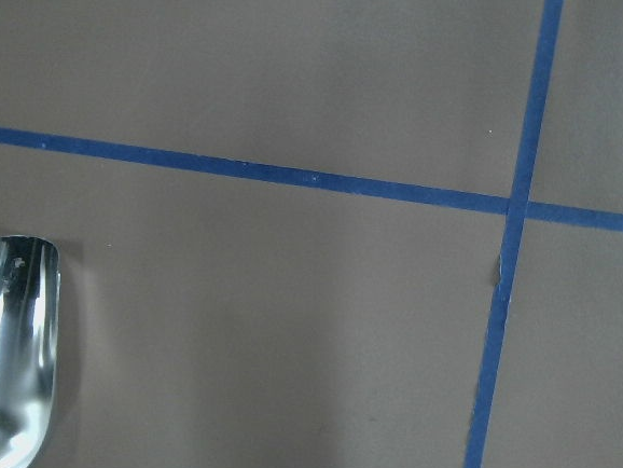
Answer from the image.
Pixel (161, 374) sits 0.315 m from the camera.
The scoop at (13, 342) sits 0.311 m from the camera.
Pixel (97, 255) sits 0.314 m from the camera.
Pixel (210, 25) sits 0.296 m from the camera.
Pixel (90, 2) sits 0.303 m from the camera.
Pixel (188, 161) sits 0.303 m from the camera.
